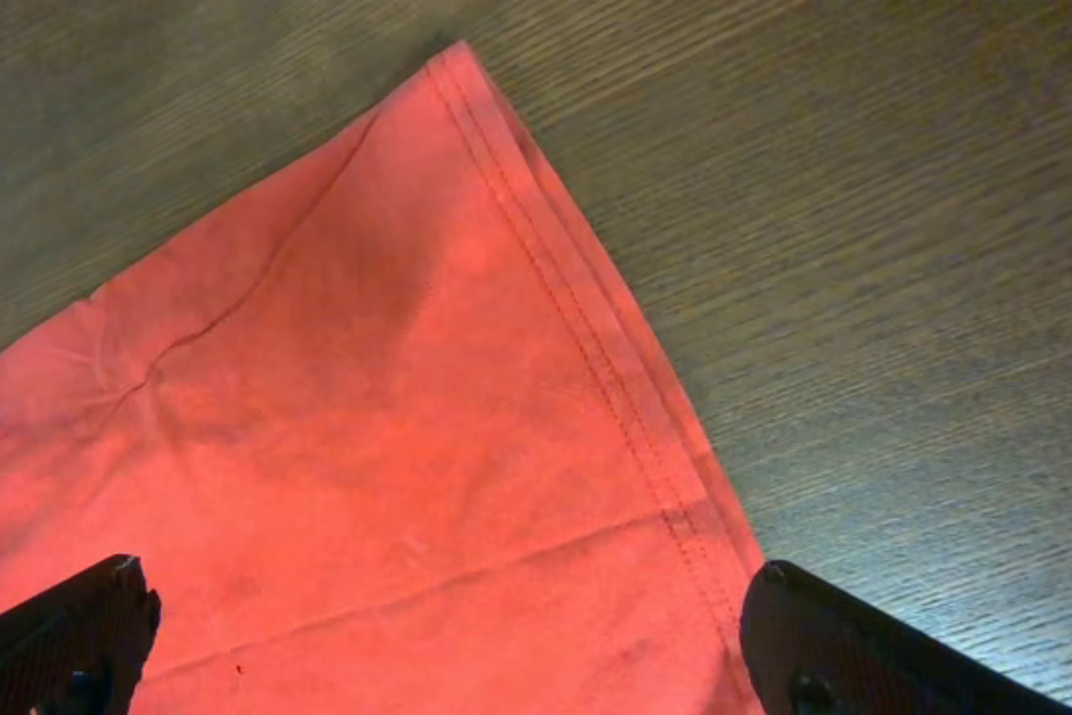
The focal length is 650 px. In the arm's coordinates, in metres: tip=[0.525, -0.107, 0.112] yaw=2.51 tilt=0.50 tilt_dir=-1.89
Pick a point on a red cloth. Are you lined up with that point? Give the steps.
Red cloth: at (348, 414)
Spot straight below the gripper: (505, 478)
Offset right in the picture ≈ -0.053 m
Offset up in the picture ≈ 0.020 m
Picture right, in the arm's axes = (cos(yaw), sin(yaw)) = (cos(2.51), sin(2.51)) = (-0.807, 0.590)
Picture up, in the arm's axes = (-sin(yaw), cos(yaw)) = (-0.590, -0.807)
Move = offset right * picture right + offset up * picture up = -0.053 * (-0.807, 0.590) + 0.020 * (-0.590, -0.807) = (0.031, -0.047) m
New position = tip + move = (0.525, -0.107) + (0.031, -0.047) = (0.556, -0.154) m
Distance to move = sqrt(0.031^2 + (-0.047)^2) = 0.056 m
Lined up (within 0.02 m)? 0.056 >= 0.02, so no
